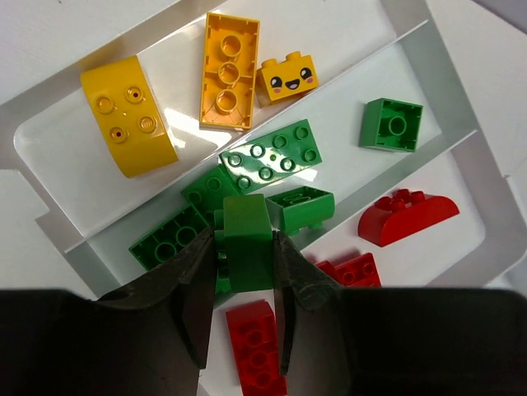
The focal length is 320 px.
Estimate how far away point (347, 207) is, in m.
0.23
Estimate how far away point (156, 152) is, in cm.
18.0
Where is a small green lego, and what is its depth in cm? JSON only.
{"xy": [245, 237], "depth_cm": 13.3}
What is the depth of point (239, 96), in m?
0.20
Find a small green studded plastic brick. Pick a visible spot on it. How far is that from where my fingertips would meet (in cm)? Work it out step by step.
Where the fingertips would meet: at (245, 237), depth ≈ 14.9 cm
Small green studded plastic brick: at (390, 121), depth ≈ 21.6 cm
Forward = object depth − fingertip depth = 21.6 − 14.9 = 6.7 cm
Right of the fingertips ≈ 9.5 cm
Down from the fingertips ≈ -7.0 cm
Straight-line distance = √(forward² + right² + down²) = √(6.7² + 9.5² + (-7.0)²) = 13.6 cm
